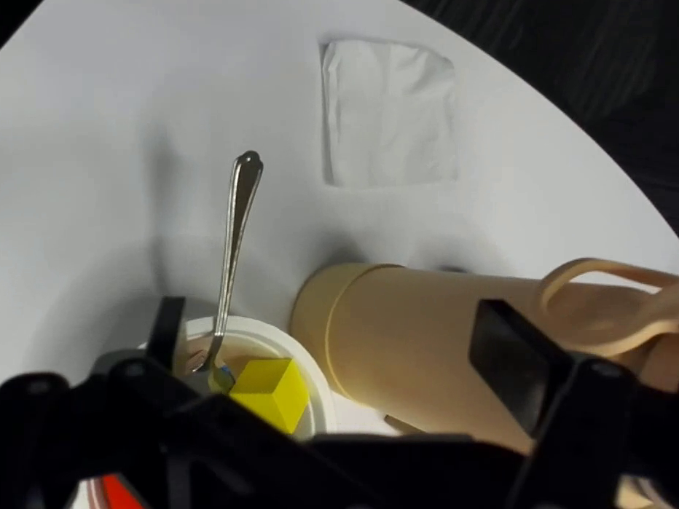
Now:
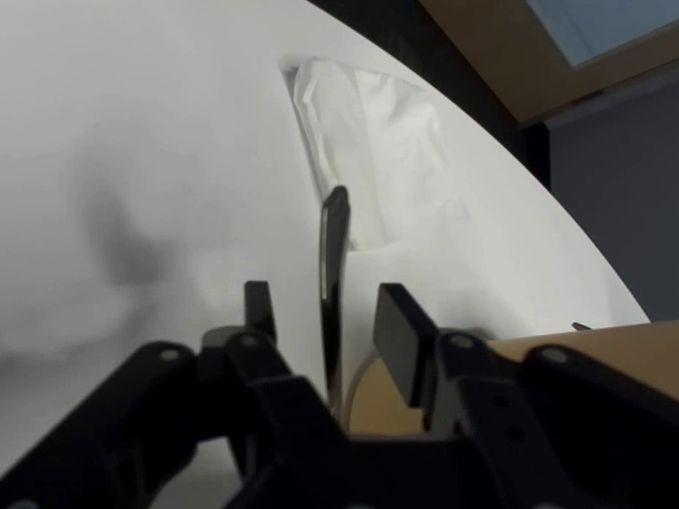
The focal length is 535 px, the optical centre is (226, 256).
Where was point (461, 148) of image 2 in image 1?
[501, 118]
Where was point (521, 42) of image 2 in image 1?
out of view
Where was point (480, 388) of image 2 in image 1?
on the gripper
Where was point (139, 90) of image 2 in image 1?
[196, 58]
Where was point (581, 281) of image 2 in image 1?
[618, 259]
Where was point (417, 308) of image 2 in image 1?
on the gripper
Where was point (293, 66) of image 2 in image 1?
[328, 42]
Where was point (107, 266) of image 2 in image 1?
[151, 166]
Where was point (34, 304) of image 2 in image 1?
[106, 180]
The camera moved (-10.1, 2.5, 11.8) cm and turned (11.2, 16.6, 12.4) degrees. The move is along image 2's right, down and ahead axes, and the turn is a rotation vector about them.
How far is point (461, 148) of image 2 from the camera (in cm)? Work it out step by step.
Same point in image 1: (501, 118)
Lens distortion: small
Without the rotation = (501, 118) rotated by (-11.2, -16.6, -12.4) degrees = (301, 200)
Shift in x = 301 - 461 = -160 px
Pixels from centre = 301 - 226 = 75 px
Depth = (focal length * move right - pixels from centre * move ahead) / shift = (535 * (-10.1) - 75 * 11.8) / (-160) = (-5403.5 - 885) / (-160) = -6288.5 / (-160) = 39.3 cm
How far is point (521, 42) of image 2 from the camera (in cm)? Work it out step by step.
Same point in image 1: out of view, so can't triangulate
Estimated depth: about 210.5 cm
